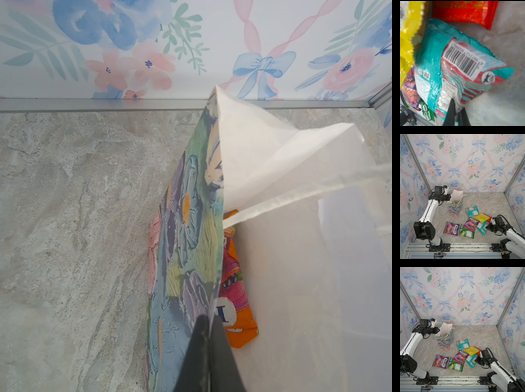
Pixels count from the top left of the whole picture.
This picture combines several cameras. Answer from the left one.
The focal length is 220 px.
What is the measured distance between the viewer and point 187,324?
0.112 metres

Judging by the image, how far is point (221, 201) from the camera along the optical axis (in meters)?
0.094

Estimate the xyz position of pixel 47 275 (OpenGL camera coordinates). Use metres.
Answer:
(-0.191, -0.097, -0.298)

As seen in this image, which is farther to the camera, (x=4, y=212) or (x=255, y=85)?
(x=255, y=85)

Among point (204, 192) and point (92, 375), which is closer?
point (204, 192)

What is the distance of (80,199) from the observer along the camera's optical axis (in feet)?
1.113

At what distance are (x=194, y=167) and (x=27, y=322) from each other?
0.296 m

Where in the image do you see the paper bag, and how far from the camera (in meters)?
(191, 237), 0.117 meters

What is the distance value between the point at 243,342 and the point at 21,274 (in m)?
0.288

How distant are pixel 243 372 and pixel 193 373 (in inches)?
10.07

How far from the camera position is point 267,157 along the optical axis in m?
0.185

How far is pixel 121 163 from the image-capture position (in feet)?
1.232

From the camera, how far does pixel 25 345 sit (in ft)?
0.882

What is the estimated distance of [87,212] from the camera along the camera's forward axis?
0.336 m

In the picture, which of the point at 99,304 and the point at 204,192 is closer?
the point at 204,192

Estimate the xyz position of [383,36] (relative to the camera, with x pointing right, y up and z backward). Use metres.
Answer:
(0.420, 0.334, -0.466)

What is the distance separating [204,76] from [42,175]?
32.5cm

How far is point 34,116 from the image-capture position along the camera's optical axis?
364 mm

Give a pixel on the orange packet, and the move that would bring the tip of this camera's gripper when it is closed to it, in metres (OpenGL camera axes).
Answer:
(237,306), offset (0.046, -0.074, -0.172)
